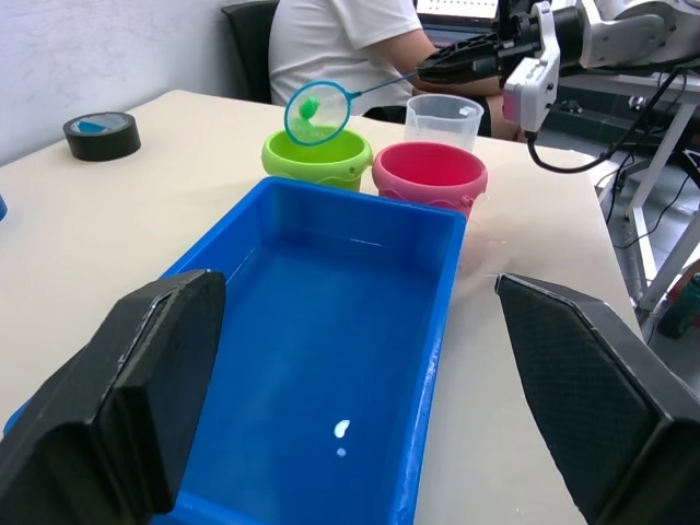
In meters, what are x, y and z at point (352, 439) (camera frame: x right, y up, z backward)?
(0.003, -0.108, -0.269)

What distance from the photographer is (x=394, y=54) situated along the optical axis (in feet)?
3.02

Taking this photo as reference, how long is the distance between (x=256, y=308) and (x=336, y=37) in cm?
83.1

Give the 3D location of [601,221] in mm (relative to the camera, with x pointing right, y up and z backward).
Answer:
(311, 56, -521)

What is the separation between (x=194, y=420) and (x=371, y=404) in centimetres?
22.5

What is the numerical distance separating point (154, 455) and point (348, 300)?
0.31 m

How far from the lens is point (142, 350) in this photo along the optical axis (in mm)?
63

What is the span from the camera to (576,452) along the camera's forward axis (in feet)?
0.23

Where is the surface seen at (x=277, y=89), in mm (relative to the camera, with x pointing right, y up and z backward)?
(-184, 459, -1099)

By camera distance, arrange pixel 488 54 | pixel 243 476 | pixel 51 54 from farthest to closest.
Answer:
pixel 51 54 → pixel 488 54 → pixel 243 476

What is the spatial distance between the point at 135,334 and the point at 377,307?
0.31 metres

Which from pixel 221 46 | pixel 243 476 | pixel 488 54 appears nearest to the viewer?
pixel 243 476

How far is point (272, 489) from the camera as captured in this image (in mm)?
244

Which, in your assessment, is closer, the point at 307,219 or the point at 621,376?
the point at 621,376

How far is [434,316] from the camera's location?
26.8cm

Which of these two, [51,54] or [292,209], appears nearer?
[292,209]

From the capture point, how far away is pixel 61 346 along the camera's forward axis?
33.2cm

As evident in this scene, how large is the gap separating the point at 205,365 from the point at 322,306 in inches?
11.07

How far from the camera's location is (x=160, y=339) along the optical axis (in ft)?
0.22

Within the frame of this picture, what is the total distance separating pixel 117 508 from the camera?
6.2 centimetres

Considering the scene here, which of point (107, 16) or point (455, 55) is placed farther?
point (107, 16)

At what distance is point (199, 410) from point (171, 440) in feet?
0.05

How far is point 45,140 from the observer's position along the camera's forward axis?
0.68 m
